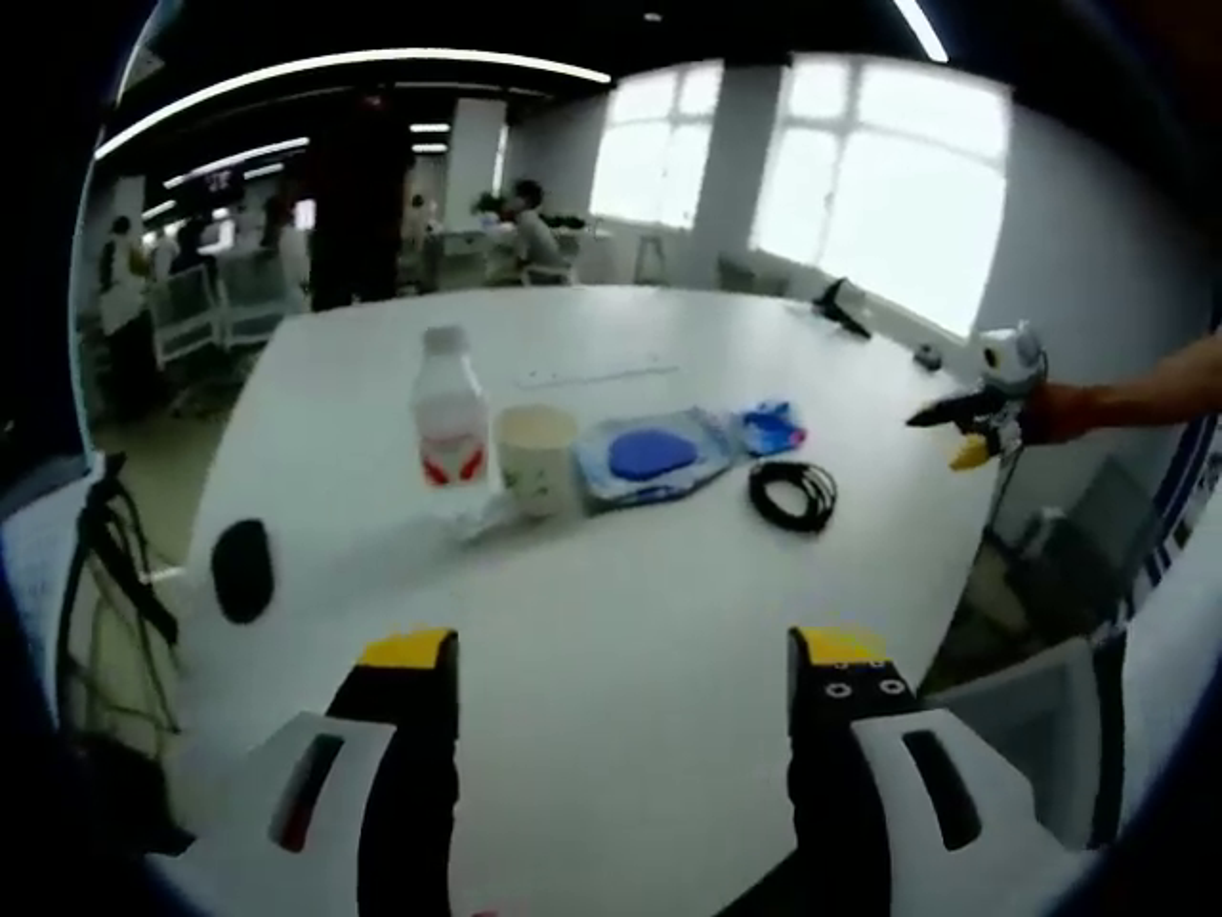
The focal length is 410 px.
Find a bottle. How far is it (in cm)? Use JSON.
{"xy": [447, 392], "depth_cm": 24.3}
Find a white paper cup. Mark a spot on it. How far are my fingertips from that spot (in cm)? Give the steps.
Where the fingertips would meet: pixel (616, 614), depth ≈ 12.4 cm
White paper cup: pixel (537, 434), depth ≈ 31.7 cm
Ahead = object depth - fingertip depth = 31.7 - 12.4 = 19.3 cm
Right of the fingertips ≈ -6.6 cm
Down from the fingertips ≈ -6.9 cm
Total distance = √(ahead² + right² + down²) = √(19.3² + (-6.6)² + (-6.9)²) = 21.5 cm
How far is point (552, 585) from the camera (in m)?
0.30
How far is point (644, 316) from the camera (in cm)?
94.7
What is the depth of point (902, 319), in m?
1.91
